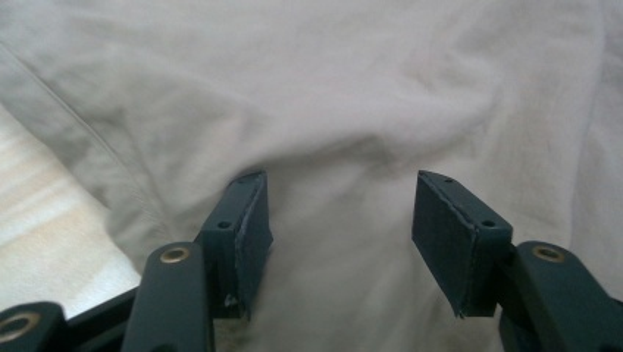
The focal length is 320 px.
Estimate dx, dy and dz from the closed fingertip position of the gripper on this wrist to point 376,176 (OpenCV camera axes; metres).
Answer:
(0.015, -0.007, 0.009)

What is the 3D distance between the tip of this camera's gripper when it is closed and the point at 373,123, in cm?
3.5

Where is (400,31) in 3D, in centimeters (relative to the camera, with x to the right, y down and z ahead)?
(4.8, -7.8, 17.0)

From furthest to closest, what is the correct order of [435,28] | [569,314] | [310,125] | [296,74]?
[435,28], [296,74], [310,125], [569,314]

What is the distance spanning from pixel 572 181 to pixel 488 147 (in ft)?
0.123

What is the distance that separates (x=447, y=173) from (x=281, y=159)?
0.234 ft

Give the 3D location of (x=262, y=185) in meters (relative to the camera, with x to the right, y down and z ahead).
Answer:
(-0.015, 0.003, 0.095)

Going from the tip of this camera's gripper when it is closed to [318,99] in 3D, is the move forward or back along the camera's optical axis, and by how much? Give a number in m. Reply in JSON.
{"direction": "forward", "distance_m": 0.023}

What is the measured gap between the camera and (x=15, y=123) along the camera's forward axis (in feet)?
0.343

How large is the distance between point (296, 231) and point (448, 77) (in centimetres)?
11.9

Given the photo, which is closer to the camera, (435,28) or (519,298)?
(519,298)

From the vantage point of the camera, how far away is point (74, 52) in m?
0.117

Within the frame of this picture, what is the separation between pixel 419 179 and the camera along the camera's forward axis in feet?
0.317

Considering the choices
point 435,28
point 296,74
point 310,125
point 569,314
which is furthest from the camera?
point 435,28

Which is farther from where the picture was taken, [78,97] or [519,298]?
[78,97]

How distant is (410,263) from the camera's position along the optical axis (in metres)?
0.102

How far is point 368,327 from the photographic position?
0.306 ft

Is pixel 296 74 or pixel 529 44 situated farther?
pixel 529 44

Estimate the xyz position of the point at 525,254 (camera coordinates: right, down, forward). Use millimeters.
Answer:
(44, 16, 65)

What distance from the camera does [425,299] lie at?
9.8cm

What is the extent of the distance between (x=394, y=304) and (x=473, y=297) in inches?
1.20

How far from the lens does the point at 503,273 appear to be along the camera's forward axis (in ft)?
0.219

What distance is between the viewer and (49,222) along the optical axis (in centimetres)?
11.5

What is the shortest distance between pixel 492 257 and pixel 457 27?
0.506ft

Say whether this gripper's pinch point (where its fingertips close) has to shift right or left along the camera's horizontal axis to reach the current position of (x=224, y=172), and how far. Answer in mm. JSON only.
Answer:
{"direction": "left", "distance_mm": 38}

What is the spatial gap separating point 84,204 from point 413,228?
10.0 centimetres

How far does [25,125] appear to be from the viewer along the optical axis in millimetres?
101
